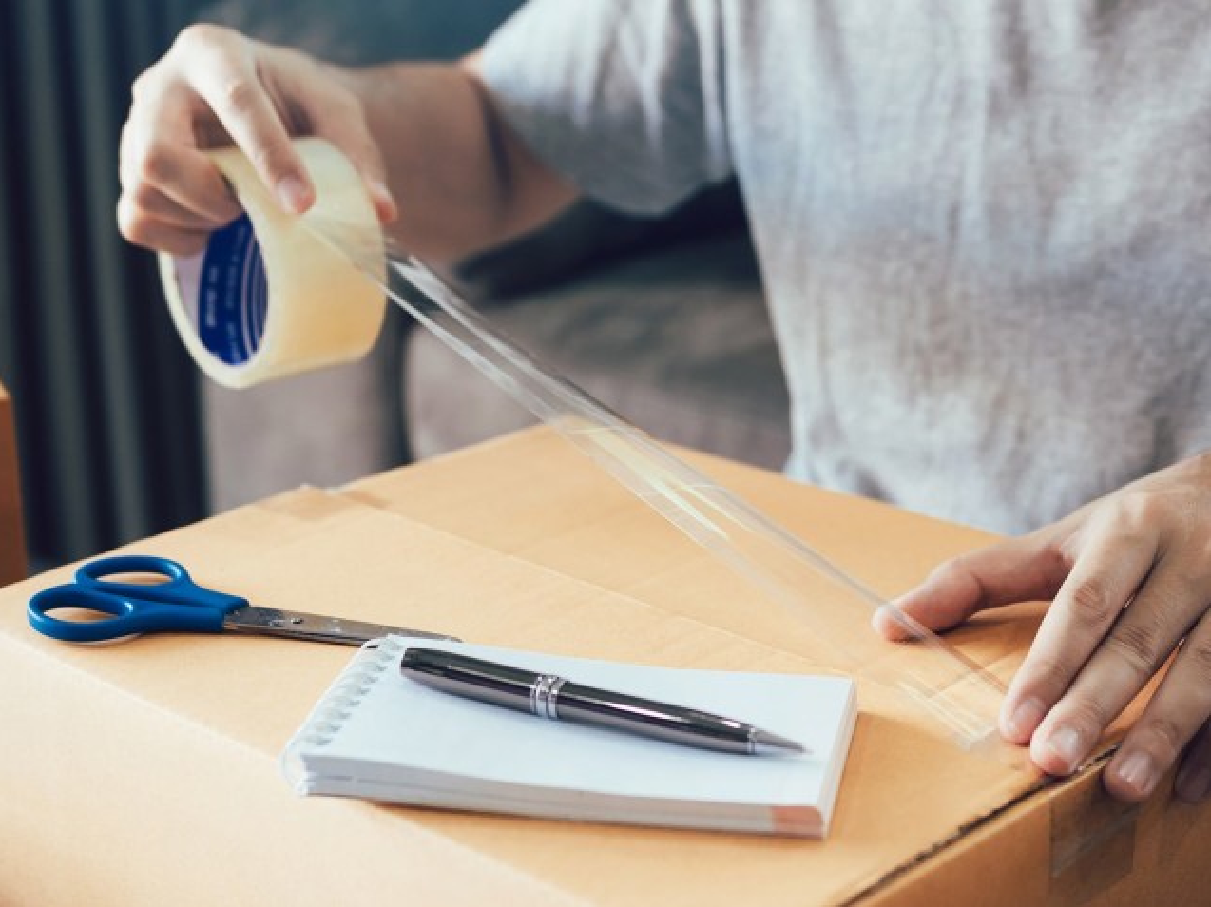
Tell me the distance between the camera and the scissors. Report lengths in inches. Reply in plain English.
33.9 inches from the camera.
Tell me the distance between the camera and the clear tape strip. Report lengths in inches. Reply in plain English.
36.7 inches from the camera.
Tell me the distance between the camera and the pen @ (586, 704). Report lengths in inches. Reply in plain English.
30.8 inches from the camera.
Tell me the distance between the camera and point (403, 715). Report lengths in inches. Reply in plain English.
30.7 inches from the camera.
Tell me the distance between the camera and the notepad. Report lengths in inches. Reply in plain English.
30.1 inches from the camera.
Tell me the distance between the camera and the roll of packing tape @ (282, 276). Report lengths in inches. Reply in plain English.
39.6 inches from the camera.
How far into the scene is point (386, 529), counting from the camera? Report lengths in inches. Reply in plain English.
Approximately 37.7 inches.
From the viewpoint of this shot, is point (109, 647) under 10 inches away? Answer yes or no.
No.
